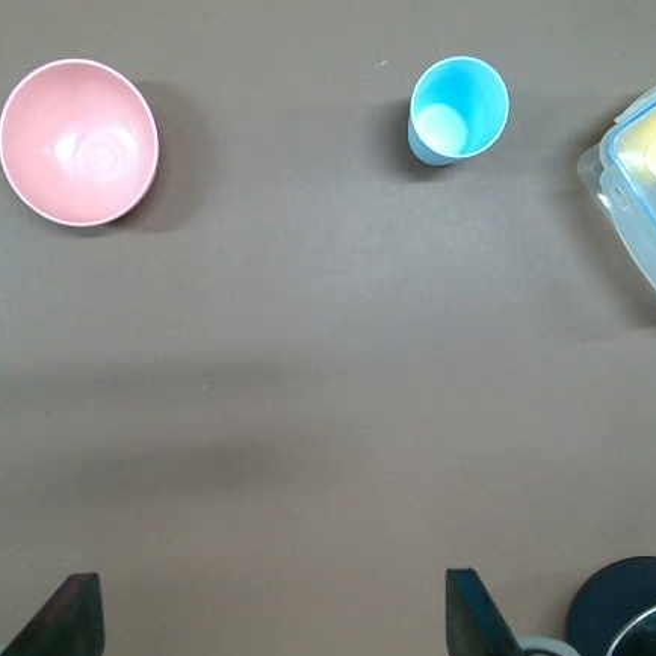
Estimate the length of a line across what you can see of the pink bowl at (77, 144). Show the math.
Actual span ≈ 13.7 cm
Edge pixels: (78, 59), (78, 227)
Apparent span = 227 - 59 = 168 px
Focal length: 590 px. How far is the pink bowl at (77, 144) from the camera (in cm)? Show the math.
Depth = focal length × actual span / apparent span = 590 × 13.7 / 168 = 48.1 cm
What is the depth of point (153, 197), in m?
0.544
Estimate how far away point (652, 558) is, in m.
0.579
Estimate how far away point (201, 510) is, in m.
0.581
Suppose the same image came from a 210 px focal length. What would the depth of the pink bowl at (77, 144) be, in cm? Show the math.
Depth = focal length × actual span / apparent span = 210 × 13.7 / 168 = 17.1 cm
